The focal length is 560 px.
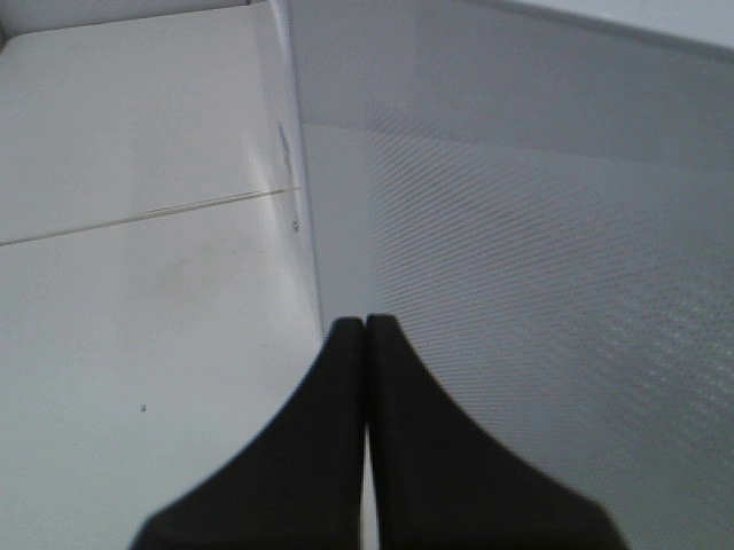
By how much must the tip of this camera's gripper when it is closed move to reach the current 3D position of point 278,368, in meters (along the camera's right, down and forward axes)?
(-0.058, 0.047, 0.256)

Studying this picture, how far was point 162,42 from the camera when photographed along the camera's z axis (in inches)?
33.93

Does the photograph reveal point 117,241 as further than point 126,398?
Yes

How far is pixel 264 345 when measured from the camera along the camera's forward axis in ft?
1.290

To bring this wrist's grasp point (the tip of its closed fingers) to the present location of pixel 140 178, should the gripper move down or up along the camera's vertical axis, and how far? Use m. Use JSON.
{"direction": "up", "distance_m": 0.103}

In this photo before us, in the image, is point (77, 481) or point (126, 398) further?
point (126, 398)

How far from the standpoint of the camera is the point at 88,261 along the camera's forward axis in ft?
1.554

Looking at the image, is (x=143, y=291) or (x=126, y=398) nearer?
(x=126, y=398)

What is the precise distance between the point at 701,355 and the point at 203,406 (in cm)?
28.7

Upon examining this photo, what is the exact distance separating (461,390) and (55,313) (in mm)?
328

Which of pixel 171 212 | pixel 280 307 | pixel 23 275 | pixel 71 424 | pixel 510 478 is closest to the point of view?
pixel 510 478

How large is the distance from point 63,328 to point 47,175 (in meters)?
0.229

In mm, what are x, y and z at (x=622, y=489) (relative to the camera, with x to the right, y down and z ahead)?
(91, 85, 202)

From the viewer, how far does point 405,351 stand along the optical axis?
0.327 feet

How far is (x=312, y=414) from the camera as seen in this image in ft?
0.270

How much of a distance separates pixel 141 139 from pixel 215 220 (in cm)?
18.4

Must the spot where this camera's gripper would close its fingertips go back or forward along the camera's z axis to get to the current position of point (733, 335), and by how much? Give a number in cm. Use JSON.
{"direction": "forward", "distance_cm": 2.4}

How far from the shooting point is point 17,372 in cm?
38.4

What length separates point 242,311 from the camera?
16.58 inches

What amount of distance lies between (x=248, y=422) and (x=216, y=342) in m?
0.074

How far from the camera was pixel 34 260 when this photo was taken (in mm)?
478

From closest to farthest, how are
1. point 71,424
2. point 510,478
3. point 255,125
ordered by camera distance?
point 510,478
point 71,424
point 255,125

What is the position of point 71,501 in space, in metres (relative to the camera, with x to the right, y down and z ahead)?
(-0.160, 0.137, 0.311)

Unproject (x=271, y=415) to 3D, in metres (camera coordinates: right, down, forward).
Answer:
(-0.057, 0.102, 0.348)

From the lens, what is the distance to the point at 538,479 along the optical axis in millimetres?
64

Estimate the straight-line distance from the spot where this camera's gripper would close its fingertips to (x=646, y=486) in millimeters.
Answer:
128

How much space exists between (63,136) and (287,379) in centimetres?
44.4
